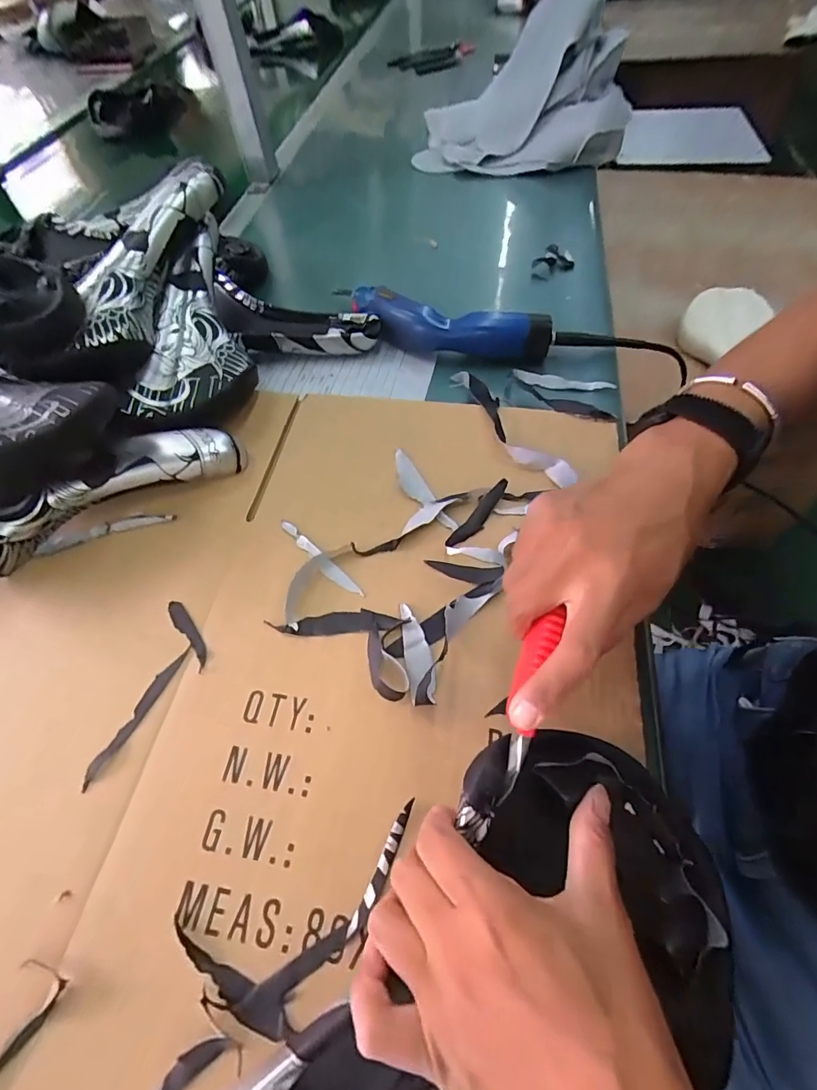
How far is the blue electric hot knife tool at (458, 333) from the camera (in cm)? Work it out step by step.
Edges: (351, 310), (551, 345)
Real span across the view ≈ 21.6 cm
Apparent span = √((551 - 351)² + (345 - 310)²) = 203 px
Focal length ≈ 470 px
Depth = focal length × real span / apparent span = 470 × 21.6 / 203 = 50.0 cm
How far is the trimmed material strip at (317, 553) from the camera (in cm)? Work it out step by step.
Edges: (283, 521), (353, 593)
Real span across the view ≈ 7.5 cm
Apparent span = √((353 - 283)² + (593 - 521)²) = 100 px
Depth = focal length × real span / apparent span = 470 × 7.5 / 100 = 35.2 cm
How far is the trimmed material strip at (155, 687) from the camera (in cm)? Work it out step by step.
Edges: (178, 601), (83, 792)
Real span across the view ≈ 13.9 cm
Apparent span = √((178 - 83)² + (792 - 601)²) = 213 px
Depth = focal length × real span / apparent span = 470 × 13.9 / 213 = 30.7 cm
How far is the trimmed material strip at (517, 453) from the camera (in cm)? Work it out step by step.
Edges: (452, 376), (569, 487)
Real span across the view ≈ 14.1 cm
Apparent span = √((569 - 452)² + (487 - 376)²) = 161 px
Depth = focal length × real span / apparent span = 470 × 14.1 / 161 = 41.2 cm
